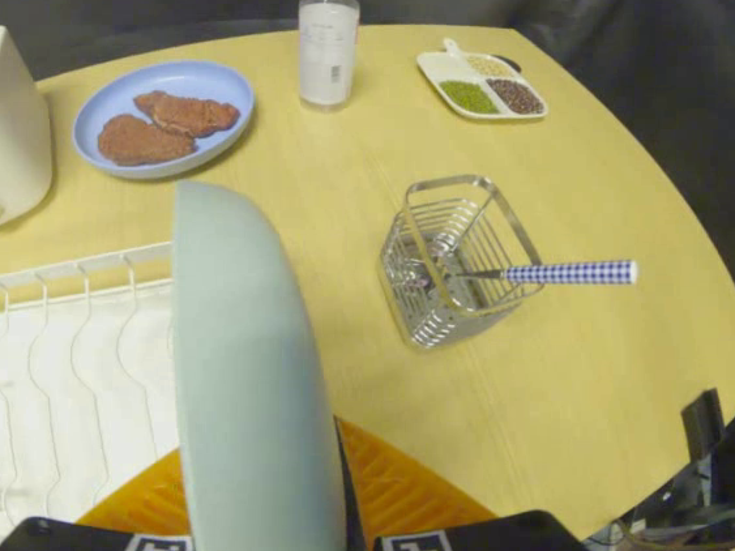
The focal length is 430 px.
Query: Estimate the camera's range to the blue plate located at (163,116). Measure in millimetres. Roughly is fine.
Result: 404
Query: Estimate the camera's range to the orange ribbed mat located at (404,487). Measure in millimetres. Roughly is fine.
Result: 96
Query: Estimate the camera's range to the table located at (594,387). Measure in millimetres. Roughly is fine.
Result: 335
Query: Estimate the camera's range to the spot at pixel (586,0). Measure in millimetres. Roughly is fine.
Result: 680
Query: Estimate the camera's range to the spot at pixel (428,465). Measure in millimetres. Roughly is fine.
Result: 281
